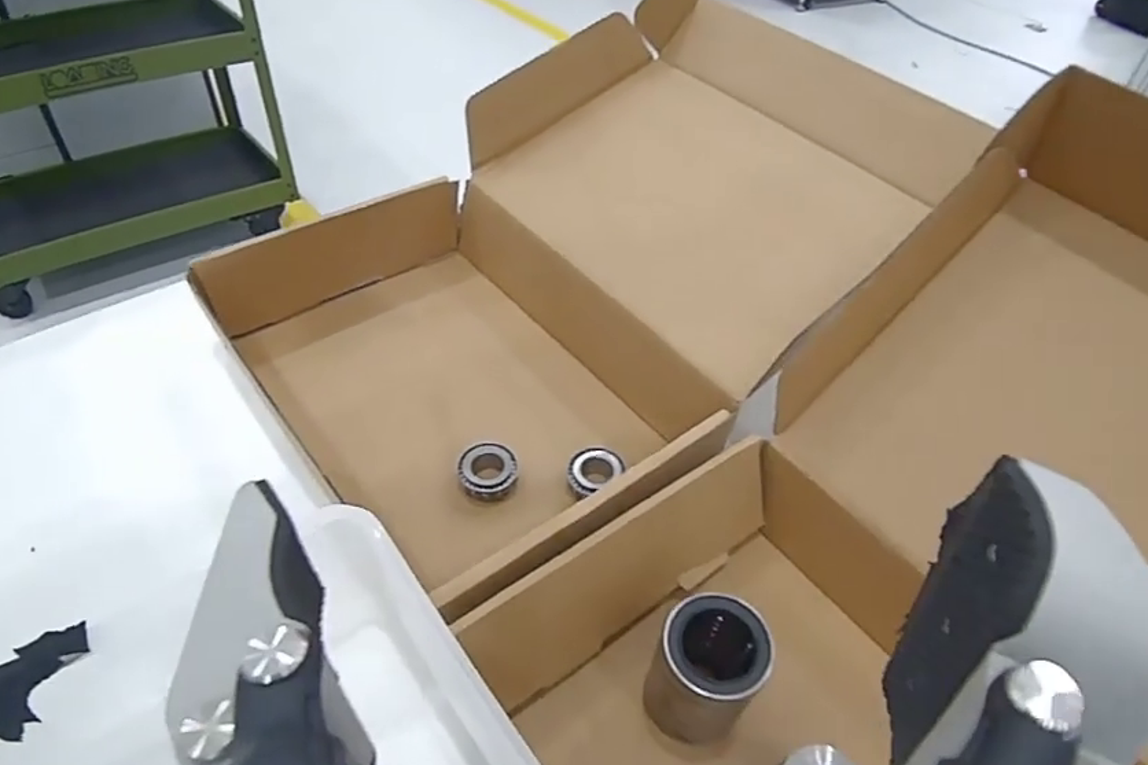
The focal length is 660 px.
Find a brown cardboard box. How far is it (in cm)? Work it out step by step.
Pixel: (679, 187)
Opposite edges: (306, 452), (892, 83)
Size in the image = sqrt((892 - 306)**2 + (452 - 83)**2) = 693 px
Actual size ~ 46.8 cm
Depth = focal length * actual size / size in the image = 660 * 46.8 / 693 = 44.6 cm
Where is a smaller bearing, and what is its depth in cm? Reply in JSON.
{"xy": [489, 463], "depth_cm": 41.9}
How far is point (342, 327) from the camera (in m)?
0.493
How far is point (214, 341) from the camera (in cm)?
47.8
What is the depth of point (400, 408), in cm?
45.0
